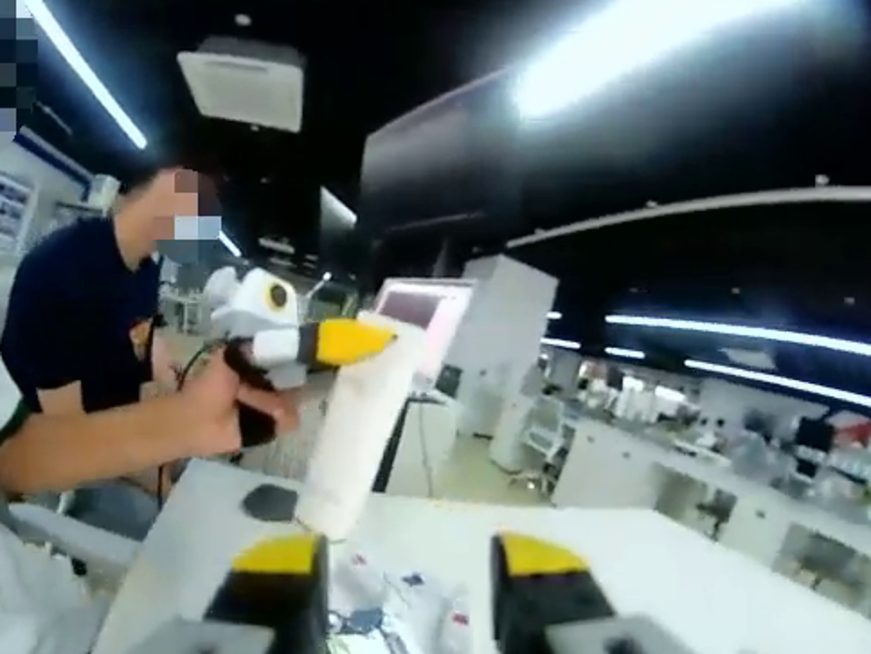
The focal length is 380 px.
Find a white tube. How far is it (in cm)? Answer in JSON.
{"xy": [369, 390], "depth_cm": 23.5}
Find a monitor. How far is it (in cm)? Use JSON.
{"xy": [431, 303], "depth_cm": 83.9}
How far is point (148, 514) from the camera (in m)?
0.55
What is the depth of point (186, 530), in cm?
35.2
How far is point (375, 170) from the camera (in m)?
0.97
